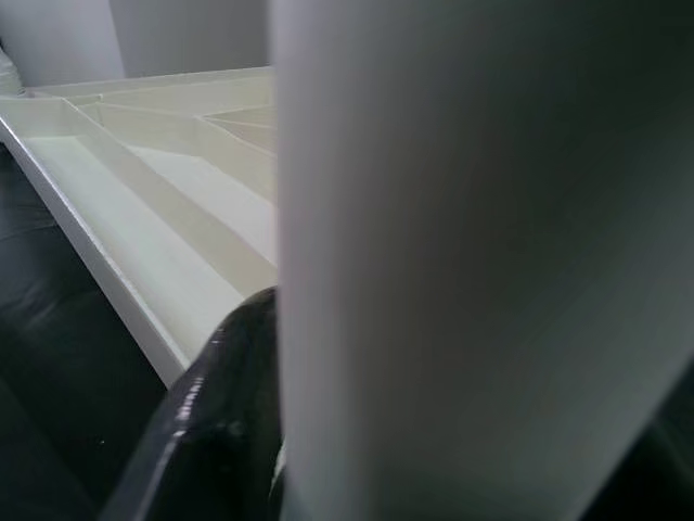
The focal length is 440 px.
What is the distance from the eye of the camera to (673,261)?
0.06m

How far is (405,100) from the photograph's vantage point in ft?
0.13

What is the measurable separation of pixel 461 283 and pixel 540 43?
26mm

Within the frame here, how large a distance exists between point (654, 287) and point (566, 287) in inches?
0.55

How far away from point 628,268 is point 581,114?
0.02 meters

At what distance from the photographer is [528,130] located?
4.5 cm

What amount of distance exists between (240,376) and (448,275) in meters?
0.03

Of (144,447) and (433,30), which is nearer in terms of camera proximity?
(433,30)

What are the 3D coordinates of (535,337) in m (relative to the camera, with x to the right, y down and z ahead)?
(0.024, 0.010, 0.055)

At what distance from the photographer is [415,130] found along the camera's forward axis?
0.04 m

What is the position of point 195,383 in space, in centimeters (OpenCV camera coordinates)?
(-2.2, 1.8, 6.2)

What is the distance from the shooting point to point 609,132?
4.6 cm

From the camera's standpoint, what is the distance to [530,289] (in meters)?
0.05

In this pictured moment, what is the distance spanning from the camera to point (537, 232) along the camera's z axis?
49 mm

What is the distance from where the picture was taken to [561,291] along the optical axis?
5.3 cm

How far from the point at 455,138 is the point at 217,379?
4.6cm

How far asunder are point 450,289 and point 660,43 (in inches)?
1.24

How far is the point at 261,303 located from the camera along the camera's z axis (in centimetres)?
7.4

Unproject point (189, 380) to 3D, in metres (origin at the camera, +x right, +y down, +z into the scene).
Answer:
(-0.023, 0.018, 0.064)
